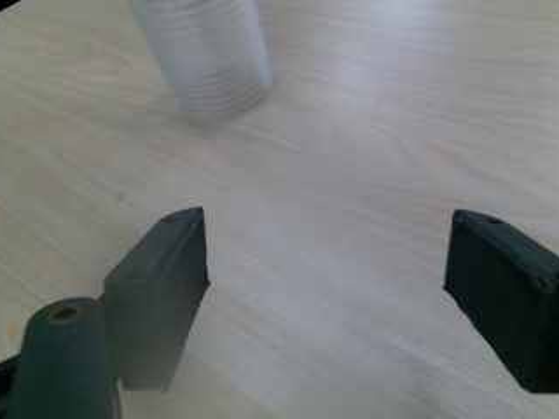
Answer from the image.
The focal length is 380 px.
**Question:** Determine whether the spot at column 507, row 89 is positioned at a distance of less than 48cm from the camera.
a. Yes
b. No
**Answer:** a

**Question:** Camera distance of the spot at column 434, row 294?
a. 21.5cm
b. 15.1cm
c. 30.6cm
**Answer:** b

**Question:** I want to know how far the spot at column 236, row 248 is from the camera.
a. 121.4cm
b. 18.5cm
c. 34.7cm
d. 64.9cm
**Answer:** b

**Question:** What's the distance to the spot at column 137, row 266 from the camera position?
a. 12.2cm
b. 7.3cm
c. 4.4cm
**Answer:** b

